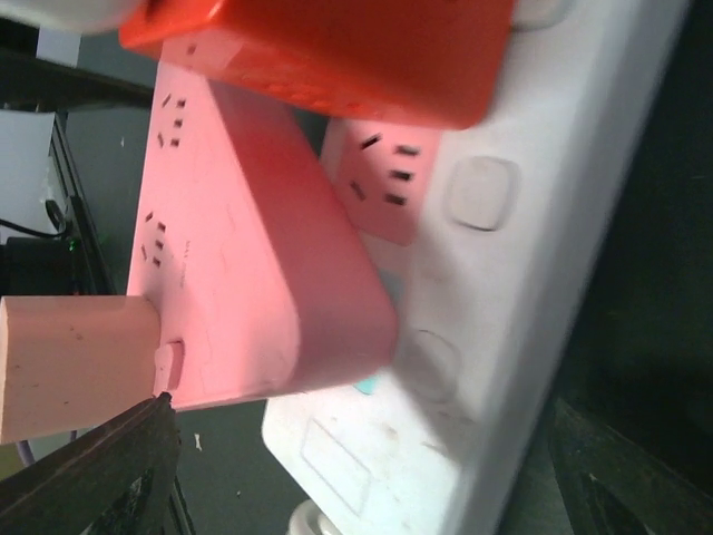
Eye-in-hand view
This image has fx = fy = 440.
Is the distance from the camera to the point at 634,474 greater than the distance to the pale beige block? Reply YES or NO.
NO
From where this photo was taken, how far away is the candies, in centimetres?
I don't see the candies anywhere in the frame.
